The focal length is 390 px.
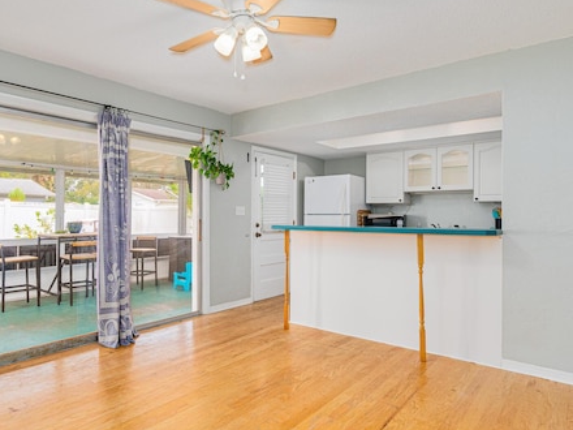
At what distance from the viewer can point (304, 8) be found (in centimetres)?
257

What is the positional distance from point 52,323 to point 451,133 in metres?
4.97

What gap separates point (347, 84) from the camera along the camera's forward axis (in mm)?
4034

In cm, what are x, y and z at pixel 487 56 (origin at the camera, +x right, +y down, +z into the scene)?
(163, -128, 339)

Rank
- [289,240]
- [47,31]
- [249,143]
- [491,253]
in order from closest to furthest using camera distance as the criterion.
[47,31]
[491,253]
[289,240]
[249,143]

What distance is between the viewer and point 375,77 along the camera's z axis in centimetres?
387

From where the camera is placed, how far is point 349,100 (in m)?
4.11

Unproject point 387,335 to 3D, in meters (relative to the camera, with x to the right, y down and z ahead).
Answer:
(0.94, 1.14, 3.73)

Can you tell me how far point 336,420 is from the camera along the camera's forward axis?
2294mm

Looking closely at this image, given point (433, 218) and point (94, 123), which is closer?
point (94, 123)

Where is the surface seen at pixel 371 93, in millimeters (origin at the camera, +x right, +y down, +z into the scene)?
(824, -1186, 3978)

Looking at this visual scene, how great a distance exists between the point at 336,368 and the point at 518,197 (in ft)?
6.40

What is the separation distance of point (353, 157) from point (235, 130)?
246cm

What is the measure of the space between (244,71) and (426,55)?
1.54m

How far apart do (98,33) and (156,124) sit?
142cm

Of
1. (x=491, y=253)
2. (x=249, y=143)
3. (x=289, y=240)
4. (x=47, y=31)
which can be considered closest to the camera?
(x=47, y=31)

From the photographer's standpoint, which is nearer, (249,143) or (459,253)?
(459,253)

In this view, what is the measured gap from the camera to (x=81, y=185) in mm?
3599

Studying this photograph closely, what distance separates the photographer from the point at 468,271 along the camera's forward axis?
134 inches

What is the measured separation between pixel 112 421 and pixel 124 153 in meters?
2.45

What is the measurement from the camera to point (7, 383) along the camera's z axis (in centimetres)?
265

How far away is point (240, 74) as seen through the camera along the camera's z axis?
3.66m

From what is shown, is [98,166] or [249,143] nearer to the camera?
[98,166]
